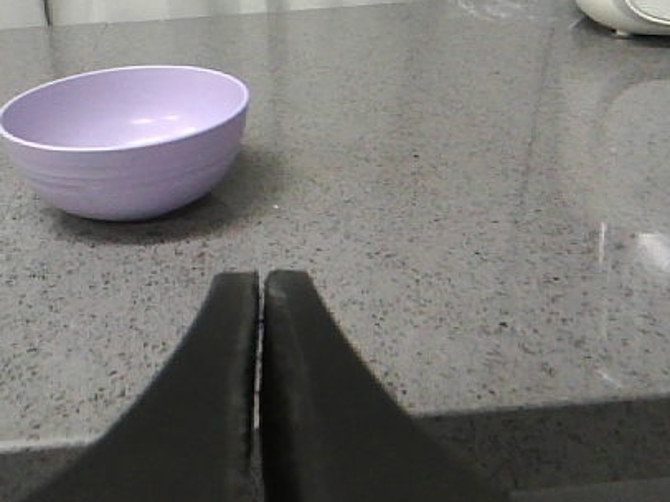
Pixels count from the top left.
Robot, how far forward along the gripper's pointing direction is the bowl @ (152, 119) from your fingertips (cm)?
Around 36.7 centimetres.
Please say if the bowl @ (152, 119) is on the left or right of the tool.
Left.
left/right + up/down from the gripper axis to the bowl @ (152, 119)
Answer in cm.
Left: 6.3 centimetres, down: 10.2 centimetres.
